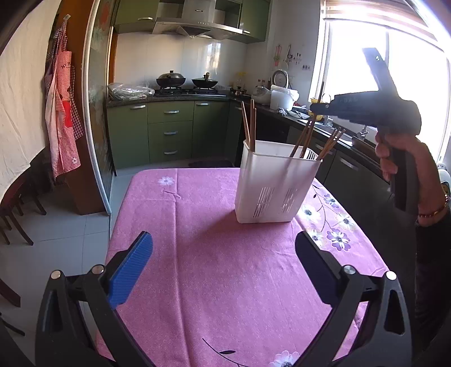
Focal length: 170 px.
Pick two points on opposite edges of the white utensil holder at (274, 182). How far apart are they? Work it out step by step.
Physical span ≈ 16.3 cm
Edges: (272, 222), (284, 143)
Span in pixels = √((284 − 272)² + (222 − 143)²) = 80 px
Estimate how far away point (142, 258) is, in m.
0.094
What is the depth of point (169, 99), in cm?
145.6
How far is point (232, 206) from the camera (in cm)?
39.3
